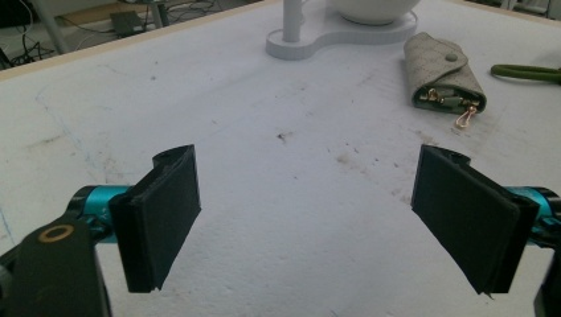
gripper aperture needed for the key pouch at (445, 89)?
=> 6.0 centimeters
